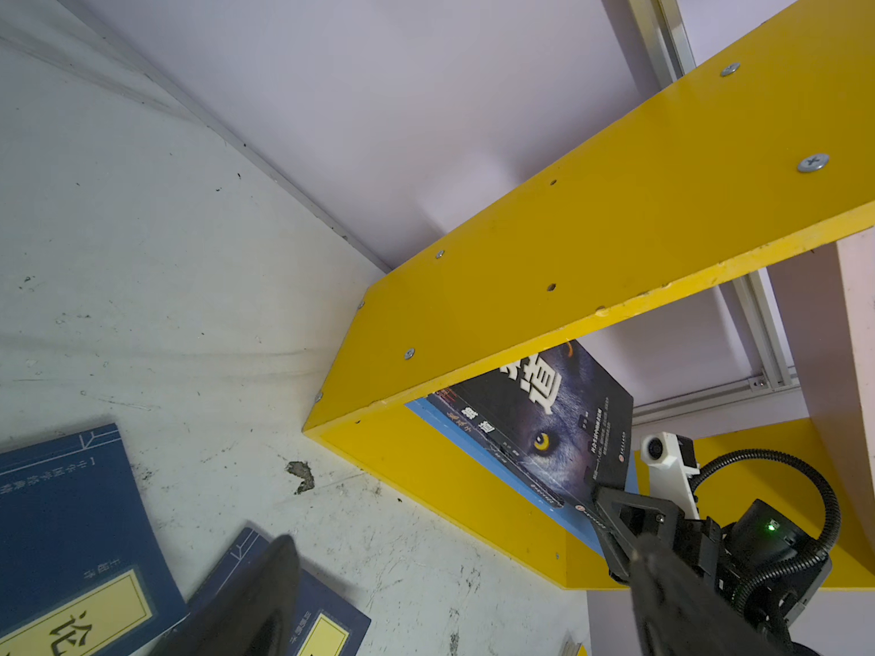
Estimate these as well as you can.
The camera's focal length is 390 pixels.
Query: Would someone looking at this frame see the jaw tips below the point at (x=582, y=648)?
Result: No.
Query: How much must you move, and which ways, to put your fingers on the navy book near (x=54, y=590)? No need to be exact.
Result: Estimate: 230 millimeters to the left, 126 millimeters down and 75 millimeters forward.
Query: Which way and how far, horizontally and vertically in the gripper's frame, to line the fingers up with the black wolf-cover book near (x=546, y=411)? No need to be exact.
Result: The alignment correction needed for the black wolf-cover book near (x=546, y=411) in the gripper's own frame is 76 millimeters to the right and 132 millimeters down.
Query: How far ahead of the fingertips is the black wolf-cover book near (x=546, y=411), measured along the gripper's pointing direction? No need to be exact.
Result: Around 234 millimeters forward.
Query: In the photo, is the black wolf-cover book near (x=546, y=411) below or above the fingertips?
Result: In the photo, the black wolf-cover book near (x=546, y=411) is above the fingertips.
